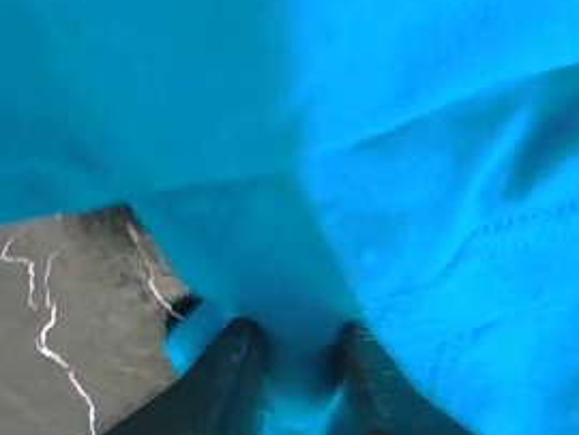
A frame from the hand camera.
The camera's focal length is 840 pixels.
the spot at pixel [554, 63] distance from viewpoint: 12 centimeters
the spot at pixel [236, 301] depth estimate: 14 centimeters
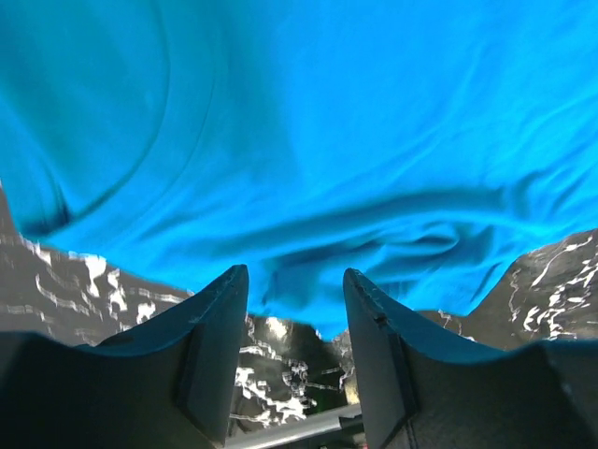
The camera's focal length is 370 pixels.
the spot at pixel [523, 272] distance from viewpoint: 26 centimeters
the spot at pixel [223, 327] depth estimate: 10 centimeters
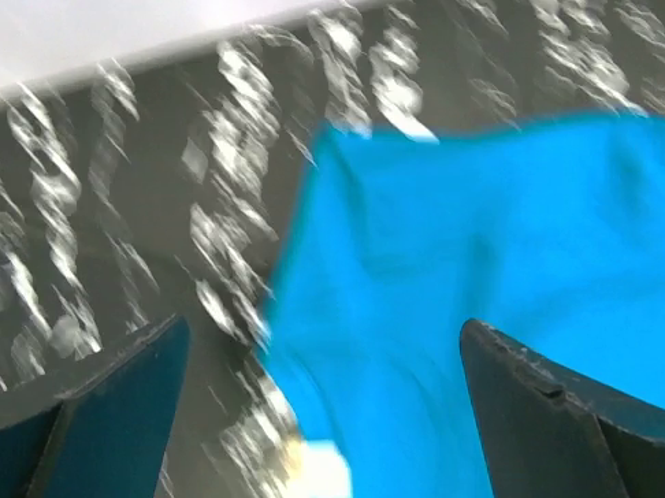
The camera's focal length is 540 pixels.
the spot at pixel [554, 151] distance from viewpoint: 36 centimeters
the spot at pixel [583, 138] depth estimate: 36 centimeters
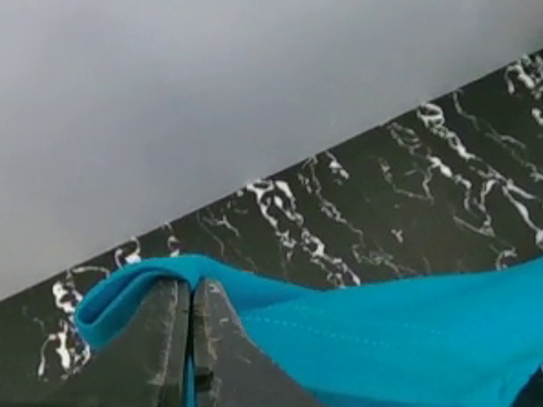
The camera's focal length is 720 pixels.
the spot at pixel [425, 232] distance from viewpoint: 74 centimeters
the spot at pixel [399, 176] depth estimate: 78 centimeters
